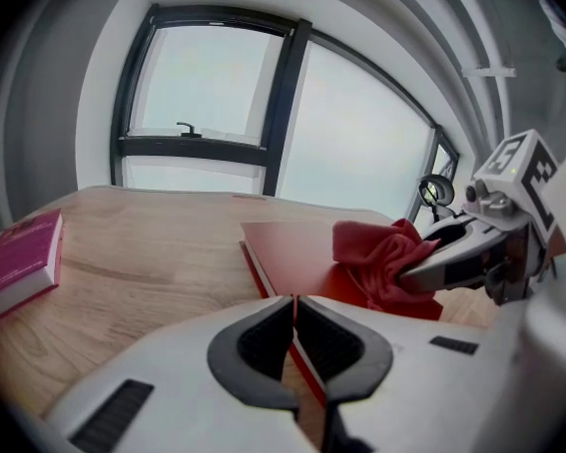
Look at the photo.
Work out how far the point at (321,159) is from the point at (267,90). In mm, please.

540 millimeters

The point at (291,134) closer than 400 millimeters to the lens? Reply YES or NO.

NO

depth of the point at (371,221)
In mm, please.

567 millimeters

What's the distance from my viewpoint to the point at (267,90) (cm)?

65.3 centimeters

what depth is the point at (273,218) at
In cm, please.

37.9 centimeters

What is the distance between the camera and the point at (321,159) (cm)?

92.9 centimeters

